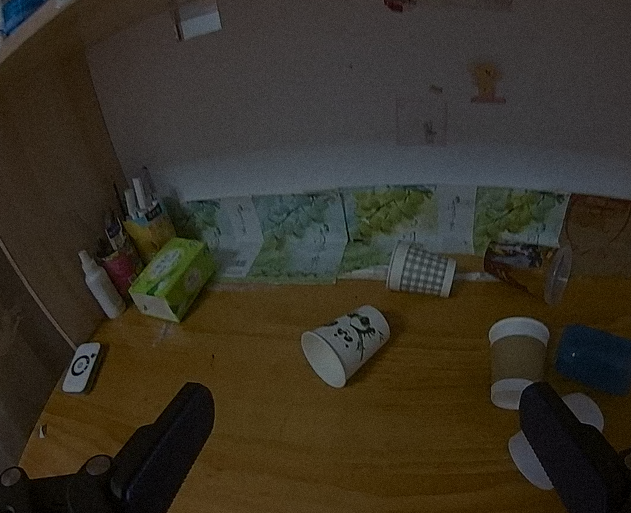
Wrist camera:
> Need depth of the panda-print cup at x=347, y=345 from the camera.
Estimated at 37.5 cm.
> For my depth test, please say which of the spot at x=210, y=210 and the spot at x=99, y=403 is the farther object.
I think the spot at x=210, y=210.
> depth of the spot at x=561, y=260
Estimated at 39.3 cm.
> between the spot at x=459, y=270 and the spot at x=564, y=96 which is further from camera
It would be the spot at x=459, y=270.
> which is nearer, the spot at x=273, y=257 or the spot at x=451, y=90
I'd say the spot at x=451, y=90.
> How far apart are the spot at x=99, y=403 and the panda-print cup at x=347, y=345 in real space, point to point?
Around 37.2 cm.
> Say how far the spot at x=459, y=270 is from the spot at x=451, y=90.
They're about 26.3 cm apart.
